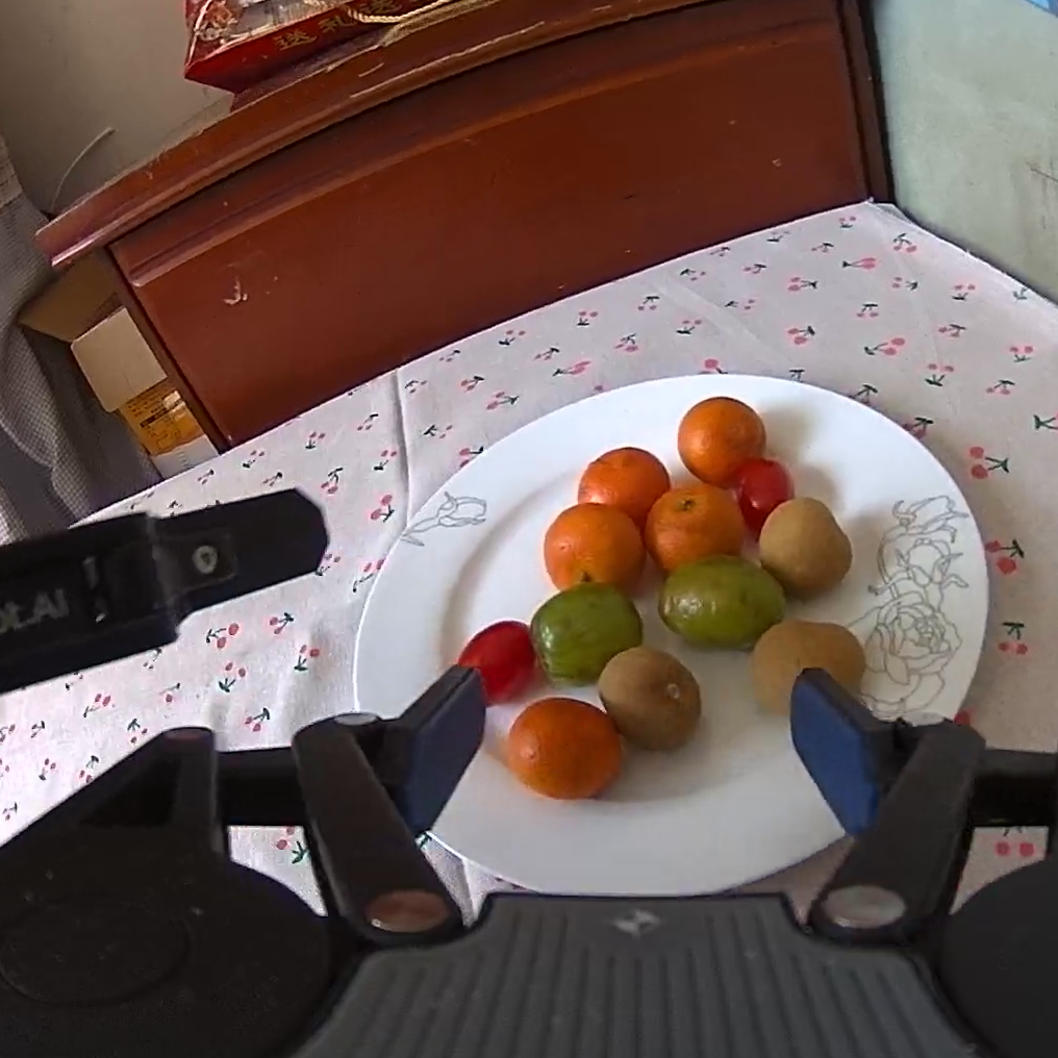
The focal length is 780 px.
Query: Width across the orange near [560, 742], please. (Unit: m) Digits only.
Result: 0.030
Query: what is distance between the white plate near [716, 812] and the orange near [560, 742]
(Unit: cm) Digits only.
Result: 4.3
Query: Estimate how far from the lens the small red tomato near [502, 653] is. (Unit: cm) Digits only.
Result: 22.5
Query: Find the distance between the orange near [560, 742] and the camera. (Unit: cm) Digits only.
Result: 18.9
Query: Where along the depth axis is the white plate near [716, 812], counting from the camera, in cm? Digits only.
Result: 18.4
